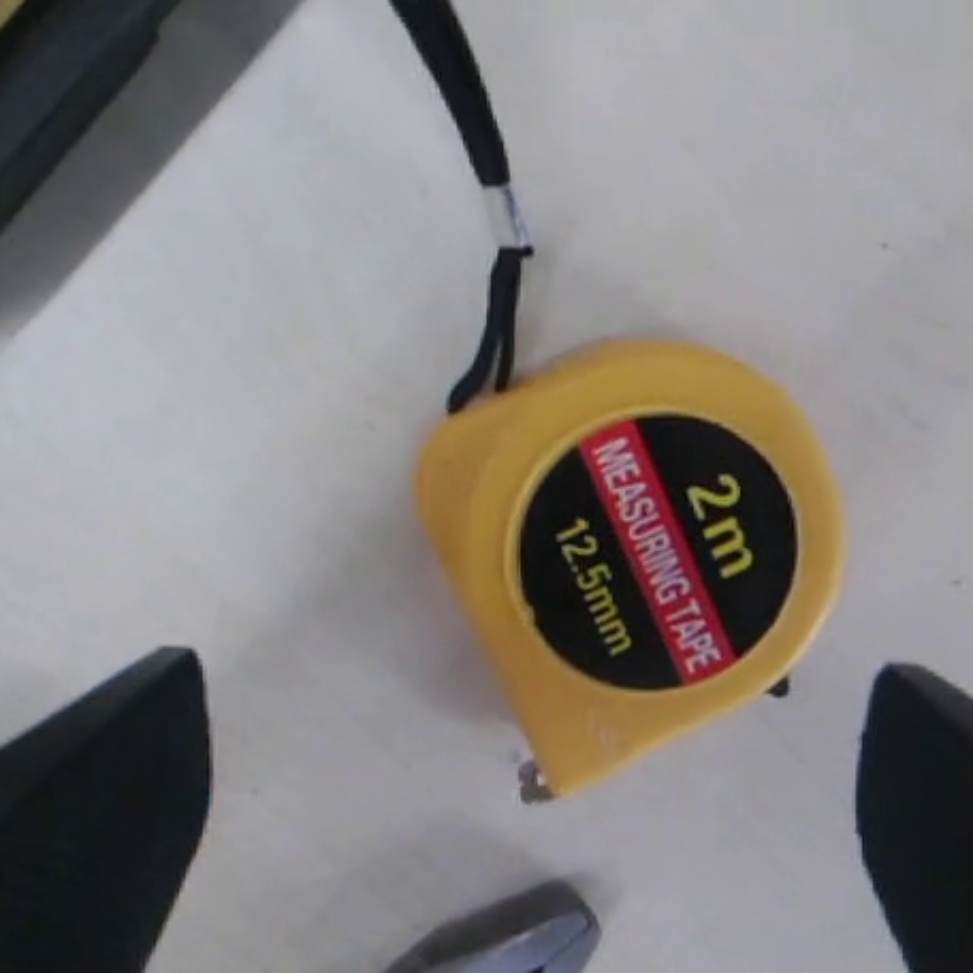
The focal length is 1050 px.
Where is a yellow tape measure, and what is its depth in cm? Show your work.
Position in the image: (630, 513)
Edge pixels: (474, 621), (823, 451)
Apparent span = sqrt((823 - 474)^2 + (621 - 451)^2) = 388 px
Actual span ≈ 6.0 cm
Depth = focal length * actual span / apparent span = 1050 * 6.0 / 388 = 16.2 cm
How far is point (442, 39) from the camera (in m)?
0.159
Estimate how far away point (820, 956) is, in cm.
19.8
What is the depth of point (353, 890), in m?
0.185
